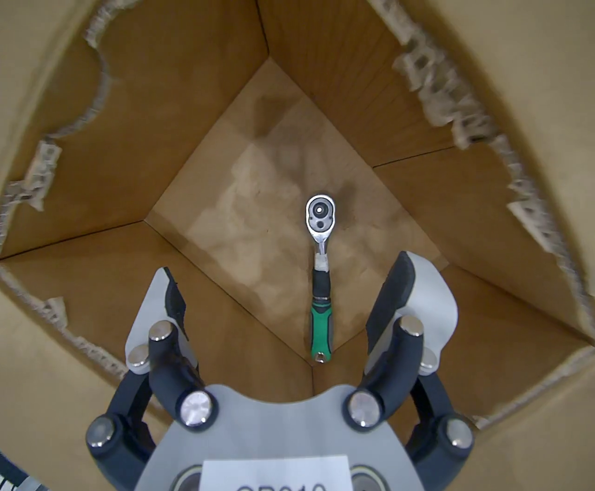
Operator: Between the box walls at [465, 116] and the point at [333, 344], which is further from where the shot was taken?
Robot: The point at [333, 344]
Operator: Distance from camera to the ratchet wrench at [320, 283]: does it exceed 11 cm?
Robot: Yes
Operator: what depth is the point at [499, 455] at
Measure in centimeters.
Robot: ~11.4 cm
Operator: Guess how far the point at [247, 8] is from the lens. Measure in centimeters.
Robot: ~14.4 cm
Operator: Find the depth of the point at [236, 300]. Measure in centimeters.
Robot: ~28.4 cm
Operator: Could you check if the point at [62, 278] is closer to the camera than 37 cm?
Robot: Yes
